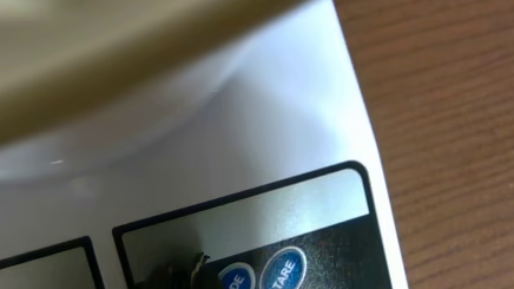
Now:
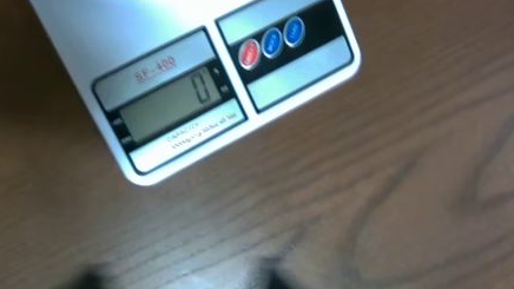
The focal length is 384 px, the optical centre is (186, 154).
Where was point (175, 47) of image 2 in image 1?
[12, 274]
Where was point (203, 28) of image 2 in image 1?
[85, 243]
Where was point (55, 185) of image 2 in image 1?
out of view
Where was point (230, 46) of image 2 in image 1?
[136, 285]
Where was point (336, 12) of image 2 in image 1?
[380, 246]
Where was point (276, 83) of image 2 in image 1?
out of view
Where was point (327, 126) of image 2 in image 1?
out of view
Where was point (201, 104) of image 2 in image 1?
out of view
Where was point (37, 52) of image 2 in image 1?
out of view
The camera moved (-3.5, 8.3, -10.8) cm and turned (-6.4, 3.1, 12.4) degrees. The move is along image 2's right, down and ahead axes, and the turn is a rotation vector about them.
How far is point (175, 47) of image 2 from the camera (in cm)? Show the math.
In image 1: (12, 274)
Lens distortion: small
Corrected for the turn = (12, 274) rotated by (6.4, -3.1, -12.4) degrees = (18, 267)
Shift in y = 267 - 47 = 220 px
Pixels from centre = 267 - 154 = 113 px
Depth = (focal length * move down - pixels from centre * move ahead) / shift = (384 * 8.3 - 113 * (-10.8)) / 220 = (3187.2 - (-1220.4)) / 220 = 4407.6 / 220 = 20.0 cm
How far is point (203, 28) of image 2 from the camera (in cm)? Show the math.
In image 1: (85, 243)
Lens distortion: small
Corrected for the turn = (85, 243) rotated by (6.4, -3.1, -12.4) degrees = (82, 222)
Shift in y = 222 - 28 = 194 px
Pixels from centre = 222 - 154 = 68 px
Depth = (focal length * move down - pixels from centre * move ahead) / shift = (384 * 8.3 - 68 * (-10.8)) / 194 = (3187.2 - (-734.4)) / 194 = 3921.6 / 194 = 20.2 cm
